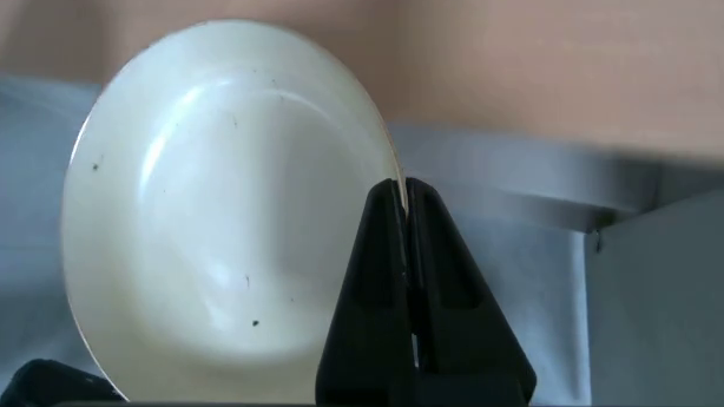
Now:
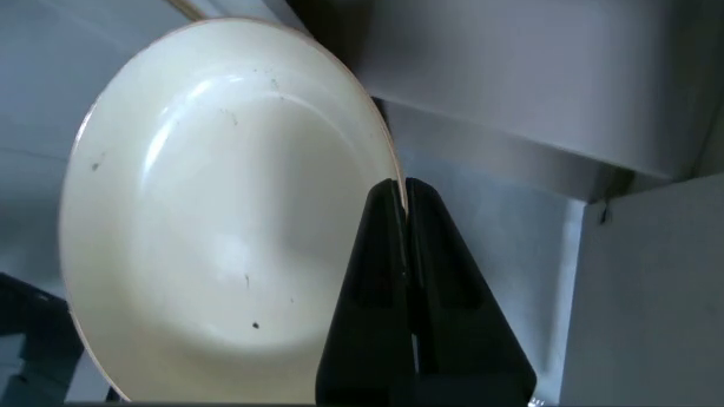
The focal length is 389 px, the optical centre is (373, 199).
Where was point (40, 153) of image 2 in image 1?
hidden
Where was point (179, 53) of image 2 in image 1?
moved
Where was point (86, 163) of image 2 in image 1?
moved
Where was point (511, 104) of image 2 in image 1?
[496, 162]
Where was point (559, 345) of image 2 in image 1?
[585, 370]
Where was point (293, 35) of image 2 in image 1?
moved
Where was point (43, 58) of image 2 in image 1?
hidden
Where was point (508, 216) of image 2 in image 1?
[518, 252]
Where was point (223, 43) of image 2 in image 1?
moved
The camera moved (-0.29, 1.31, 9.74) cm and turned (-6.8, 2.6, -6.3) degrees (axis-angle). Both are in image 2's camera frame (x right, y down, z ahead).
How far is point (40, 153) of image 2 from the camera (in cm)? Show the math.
Match in image 1: hidden, so can't triangulate
Depth by eye ≈ 59.1 cm
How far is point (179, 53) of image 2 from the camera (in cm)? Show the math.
Match in image 1: it moved, so can't triangulate
Depth by eye ≈ 15.9 cm
